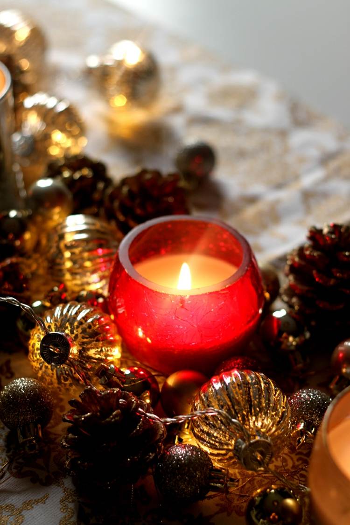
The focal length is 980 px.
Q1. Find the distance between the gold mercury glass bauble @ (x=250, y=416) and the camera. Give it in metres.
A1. 0.493 m, roughly.

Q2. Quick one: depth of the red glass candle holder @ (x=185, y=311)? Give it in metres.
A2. About 0.525 m.

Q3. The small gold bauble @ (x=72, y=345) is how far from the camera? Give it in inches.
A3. About 20.9 in.

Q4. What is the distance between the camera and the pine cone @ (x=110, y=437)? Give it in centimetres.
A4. I'd estimate 48.4 cm.

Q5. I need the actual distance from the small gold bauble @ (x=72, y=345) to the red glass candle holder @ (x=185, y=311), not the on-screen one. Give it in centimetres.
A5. Somewhere around 6.4 cm.

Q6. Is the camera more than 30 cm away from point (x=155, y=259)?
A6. yes

